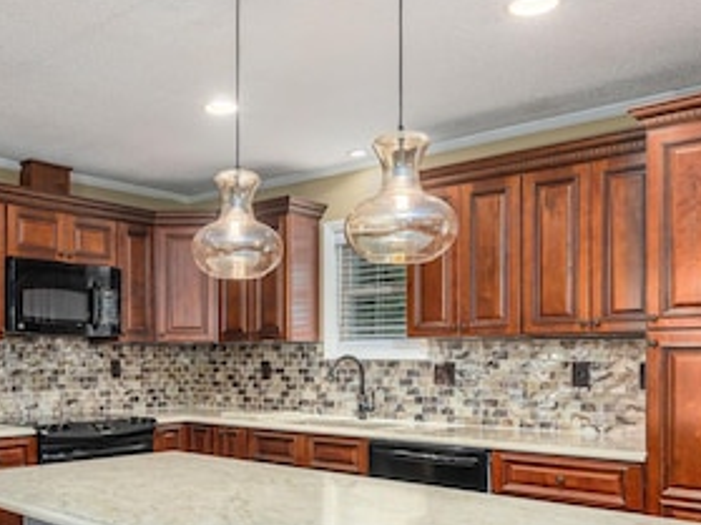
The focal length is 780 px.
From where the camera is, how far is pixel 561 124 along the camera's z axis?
4.29 metres

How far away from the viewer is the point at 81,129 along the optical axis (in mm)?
4101

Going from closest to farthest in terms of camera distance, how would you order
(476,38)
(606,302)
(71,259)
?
(476,38) → (606,302) → (71,259)

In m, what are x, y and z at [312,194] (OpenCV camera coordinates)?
(-0.27, -0.43, 5.22)

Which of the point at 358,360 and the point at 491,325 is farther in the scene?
the point at 358,360

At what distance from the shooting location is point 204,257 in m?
2.44

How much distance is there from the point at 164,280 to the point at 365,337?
1.41m

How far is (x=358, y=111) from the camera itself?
4016 mm

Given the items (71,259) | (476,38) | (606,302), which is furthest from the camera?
(71,259)

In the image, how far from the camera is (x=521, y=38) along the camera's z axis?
3.23m

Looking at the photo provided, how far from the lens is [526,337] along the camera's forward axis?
4229mm

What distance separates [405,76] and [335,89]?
0.34m

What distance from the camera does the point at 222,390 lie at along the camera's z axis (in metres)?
5.57

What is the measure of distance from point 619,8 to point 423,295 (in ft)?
5.84

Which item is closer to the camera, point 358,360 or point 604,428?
point 604,428

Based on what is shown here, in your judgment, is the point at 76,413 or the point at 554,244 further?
the point at 76,413

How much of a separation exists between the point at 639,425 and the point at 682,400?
0.68 m

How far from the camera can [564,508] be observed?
205 cm

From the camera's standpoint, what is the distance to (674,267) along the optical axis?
338cm

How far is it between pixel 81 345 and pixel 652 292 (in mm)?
3403

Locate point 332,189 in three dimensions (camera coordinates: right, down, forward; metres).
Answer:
(-0.14, -0.45, 5.14)

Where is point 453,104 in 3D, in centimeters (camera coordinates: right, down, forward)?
(47, -74, 399)

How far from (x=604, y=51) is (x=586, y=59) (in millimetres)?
85
